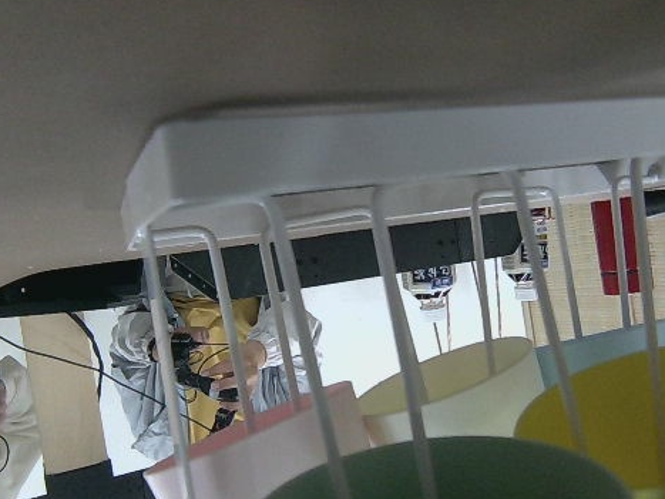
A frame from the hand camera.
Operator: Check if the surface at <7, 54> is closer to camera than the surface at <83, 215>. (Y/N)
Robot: Y
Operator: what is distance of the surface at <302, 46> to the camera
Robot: The camera is 90 mm from the surface at <302, 46>.
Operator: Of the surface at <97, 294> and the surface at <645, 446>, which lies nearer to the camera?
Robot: The surface at <645, 446>, I think.
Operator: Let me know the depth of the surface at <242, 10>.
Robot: It's roughly 75 mm from the lens.
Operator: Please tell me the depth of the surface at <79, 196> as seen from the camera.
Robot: The depth is 191 mm.
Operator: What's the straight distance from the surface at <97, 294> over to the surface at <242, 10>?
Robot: Approximately 552 mm.
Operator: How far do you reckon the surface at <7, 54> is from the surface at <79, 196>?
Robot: Somewhere around 116 mm.
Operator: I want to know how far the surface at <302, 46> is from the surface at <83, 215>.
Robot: 168 mm or so.
